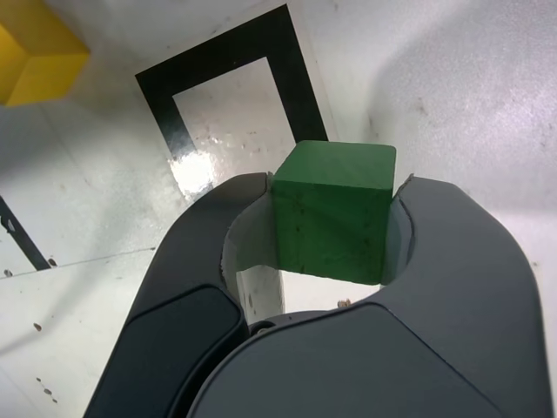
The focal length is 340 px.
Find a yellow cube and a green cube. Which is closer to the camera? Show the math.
Yellow cube: pixel (36, 52), depth ≈ 16.9 cm
Green cube: pixel (335, 213), depth ≈ 10.5 cm
Compare the depths: 10.5 < 16.9
Closer to the camera: green cube
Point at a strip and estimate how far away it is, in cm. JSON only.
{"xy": [22, 234], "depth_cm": 28.8}
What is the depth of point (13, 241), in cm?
29.6
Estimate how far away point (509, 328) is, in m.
0.056
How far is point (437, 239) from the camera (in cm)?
7.5
